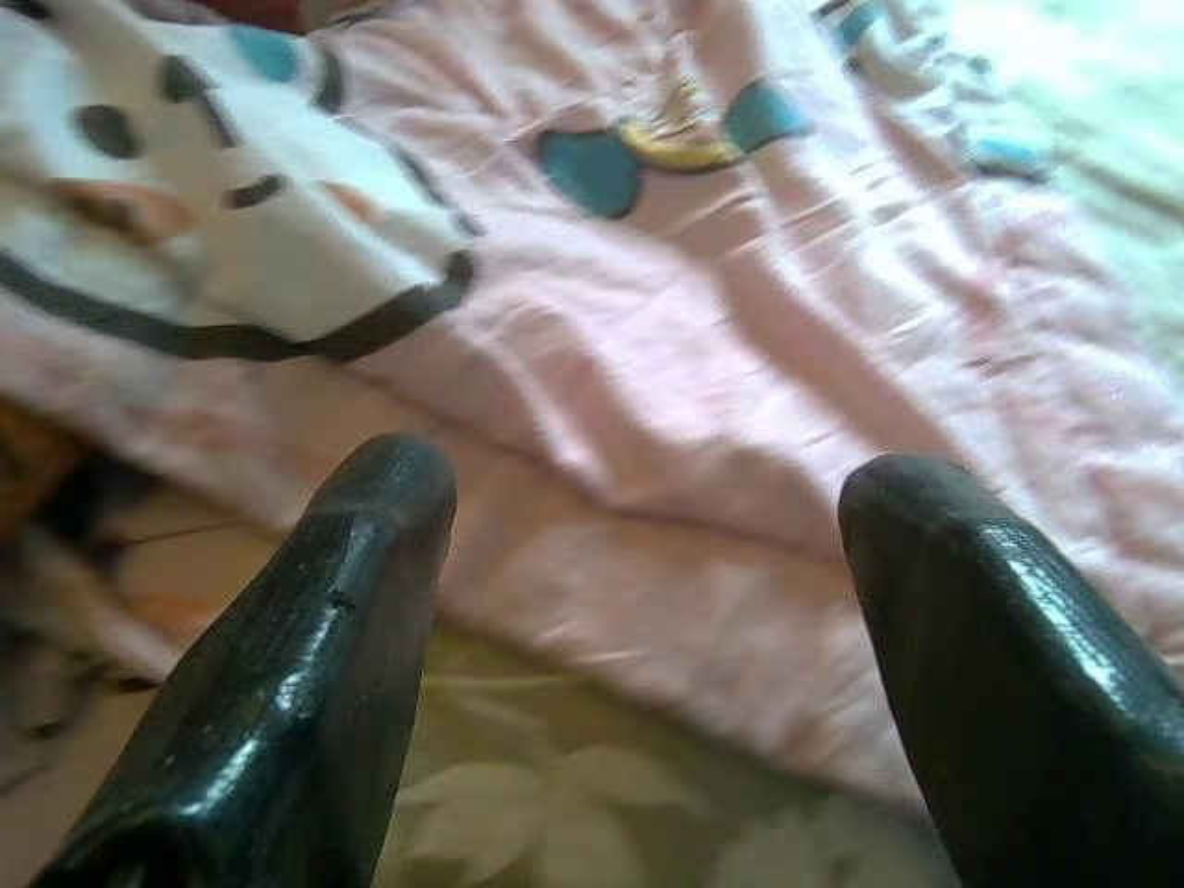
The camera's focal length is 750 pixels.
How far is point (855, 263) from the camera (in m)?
0.29
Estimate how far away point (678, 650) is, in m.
0.20
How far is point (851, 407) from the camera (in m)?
0.24
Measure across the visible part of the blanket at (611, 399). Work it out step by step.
Real size ≈ 34.3 cm
Edges: (21, 399), (1171, 399)
Size in pixels = 1171 - 21 = 1150 px
